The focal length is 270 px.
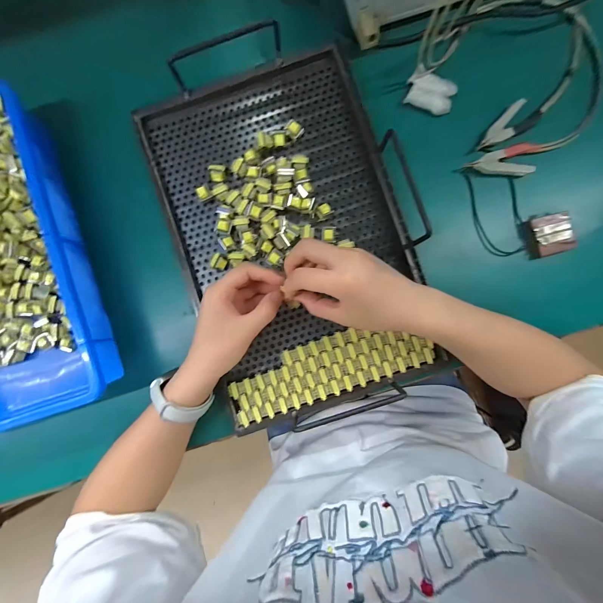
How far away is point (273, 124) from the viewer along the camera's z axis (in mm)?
352

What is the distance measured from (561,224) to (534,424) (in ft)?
0.770

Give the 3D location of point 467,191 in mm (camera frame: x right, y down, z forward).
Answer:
(212, -141, 350)

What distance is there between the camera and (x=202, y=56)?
34.1cm

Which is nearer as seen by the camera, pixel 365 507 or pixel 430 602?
pixel 430 602

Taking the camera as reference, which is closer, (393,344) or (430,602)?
(430,602)

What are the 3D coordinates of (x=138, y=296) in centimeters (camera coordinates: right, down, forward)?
(-23.2, -0.7, 38.9)

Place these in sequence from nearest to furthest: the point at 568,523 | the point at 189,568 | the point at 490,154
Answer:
the point at 568,523, the point at 189,568, the point at 490,154

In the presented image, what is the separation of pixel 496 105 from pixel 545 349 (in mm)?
307

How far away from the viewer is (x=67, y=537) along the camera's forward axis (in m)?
0.270

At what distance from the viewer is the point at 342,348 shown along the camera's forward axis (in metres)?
0.327

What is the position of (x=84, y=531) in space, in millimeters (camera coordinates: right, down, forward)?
(-211, 223, 265)

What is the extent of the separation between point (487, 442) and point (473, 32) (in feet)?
1.864

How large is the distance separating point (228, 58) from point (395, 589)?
1.869 feet

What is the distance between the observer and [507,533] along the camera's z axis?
0.199 meters

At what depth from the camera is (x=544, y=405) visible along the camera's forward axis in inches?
10.85

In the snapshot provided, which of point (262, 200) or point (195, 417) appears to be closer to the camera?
point (195, 417)

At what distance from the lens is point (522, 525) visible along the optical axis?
202 millimetres

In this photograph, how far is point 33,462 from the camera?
0.484 metres

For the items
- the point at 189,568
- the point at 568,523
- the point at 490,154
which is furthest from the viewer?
the point at 490,154

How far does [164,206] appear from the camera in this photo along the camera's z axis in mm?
338

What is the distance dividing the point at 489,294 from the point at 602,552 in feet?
1.426

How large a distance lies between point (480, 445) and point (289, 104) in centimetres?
55.0
